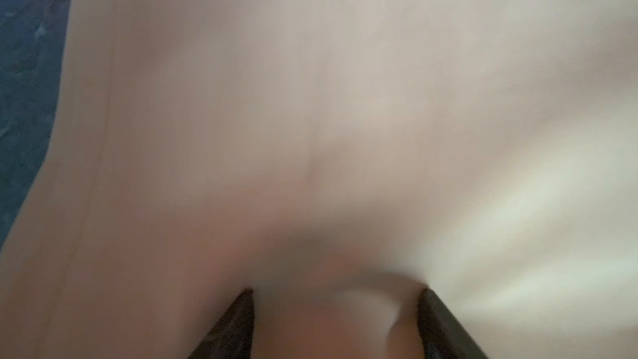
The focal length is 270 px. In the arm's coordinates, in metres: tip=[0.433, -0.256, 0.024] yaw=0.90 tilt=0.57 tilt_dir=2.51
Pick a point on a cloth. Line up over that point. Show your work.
Cloth: pixel (372, 104)
Going straight down, the gripper lands at: (336, 291)
Gap right in the picture ≈ 0.015 m
Gap up in the picture ≈ 0.068 m
Picture right, in the arm's axes = (cos(yaw), sin(yaw)) = (cos(0.90), sin(0.90)) = (0.622, 0.783)
Picture up, in the arm's axes = (-sin(yaw), cos(yaw)) = (-0.783, 0.622)
Move = gap right · picture right + gap up · picture up = 0.015 · (0.622, 0.783) + 0.068 · (-0.783, 0.622) = (-0.044, 0.054) m
Target = tip + move = (0.433, -0.256) + (-0.044, 0.054) = (0.389, -0.202) m
Length of the move = √((-0.044)² + 0.054²) = 0.070 m
Lined up before moving (within 0.02 m)? 0.070 ≥ 0.02, so no
